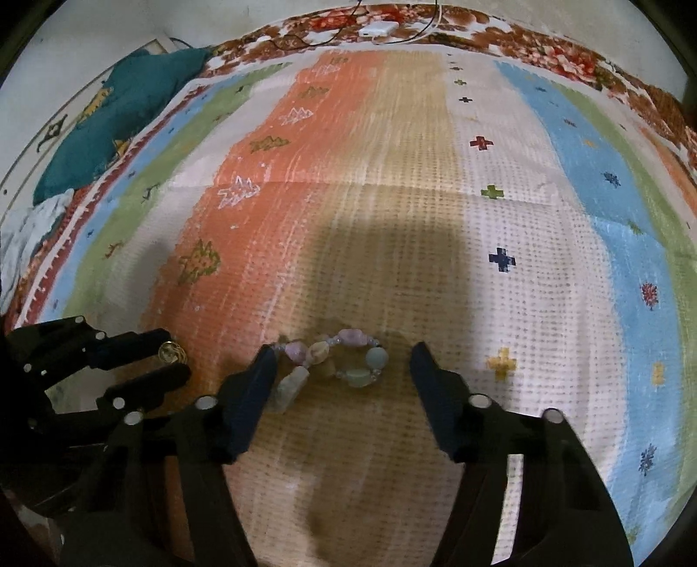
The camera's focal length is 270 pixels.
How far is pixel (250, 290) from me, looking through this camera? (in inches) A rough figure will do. 6 inches
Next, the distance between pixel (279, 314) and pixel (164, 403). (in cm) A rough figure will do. 9 centimeters
